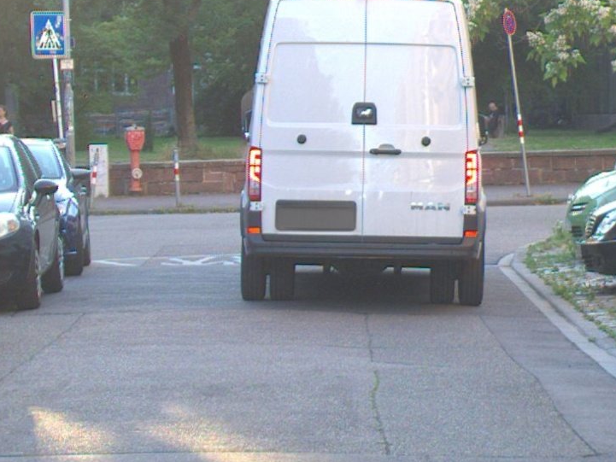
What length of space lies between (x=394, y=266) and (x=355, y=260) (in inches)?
13.0

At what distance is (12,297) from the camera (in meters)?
25.7

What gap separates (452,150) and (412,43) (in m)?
0.91

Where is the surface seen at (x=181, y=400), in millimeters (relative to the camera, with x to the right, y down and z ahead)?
(-684, 908, 15890)

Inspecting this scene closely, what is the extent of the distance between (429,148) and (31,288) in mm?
3567

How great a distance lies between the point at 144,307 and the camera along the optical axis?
935 inches

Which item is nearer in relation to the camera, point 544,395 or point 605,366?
point 544,395

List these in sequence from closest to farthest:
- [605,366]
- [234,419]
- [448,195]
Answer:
[234,419], [605,366], [448,195]

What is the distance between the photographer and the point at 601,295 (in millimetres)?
25423

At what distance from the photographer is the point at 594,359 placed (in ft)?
63.0

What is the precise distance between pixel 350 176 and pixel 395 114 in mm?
612

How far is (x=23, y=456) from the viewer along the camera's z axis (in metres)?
13.3

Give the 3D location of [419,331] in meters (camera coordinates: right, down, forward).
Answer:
(0.81, 0.73, 21.35)

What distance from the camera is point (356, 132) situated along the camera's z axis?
23.4m

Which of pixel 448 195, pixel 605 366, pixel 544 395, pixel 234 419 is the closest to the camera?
pixel 234 419

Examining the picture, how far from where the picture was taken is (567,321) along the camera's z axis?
74.3 feet

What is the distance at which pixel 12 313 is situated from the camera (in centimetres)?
2335

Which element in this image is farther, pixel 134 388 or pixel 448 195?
pixel 448 195

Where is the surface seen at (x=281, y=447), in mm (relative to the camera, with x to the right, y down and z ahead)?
(-121, 986, 13420)

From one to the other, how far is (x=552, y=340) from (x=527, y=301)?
4351 mm

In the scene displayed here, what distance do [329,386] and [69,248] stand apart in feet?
29.3

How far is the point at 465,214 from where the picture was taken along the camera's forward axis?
23461 mm

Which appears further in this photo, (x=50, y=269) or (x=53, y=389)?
(x=50, y=269)
